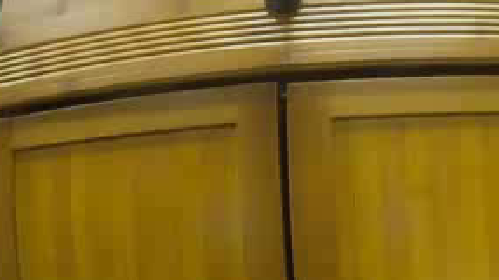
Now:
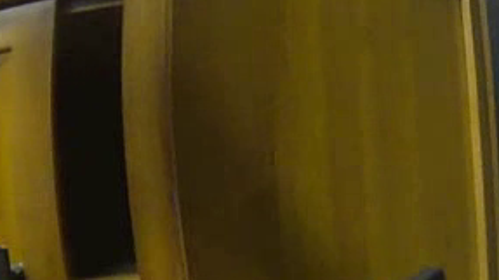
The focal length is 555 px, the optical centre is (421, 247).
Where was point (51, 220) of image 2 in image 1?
[279, 274]
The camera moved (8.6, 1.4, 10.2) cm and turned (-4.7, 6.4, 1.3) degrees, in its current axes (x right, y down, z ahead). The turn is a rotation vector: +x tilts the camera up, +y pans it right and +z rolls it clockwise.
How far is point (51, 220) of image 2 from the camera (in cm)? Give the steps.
Match in image 1: (279, 274)
Lens distortion: too large to triangulate
Estimated depth ≈ 30.9 cm
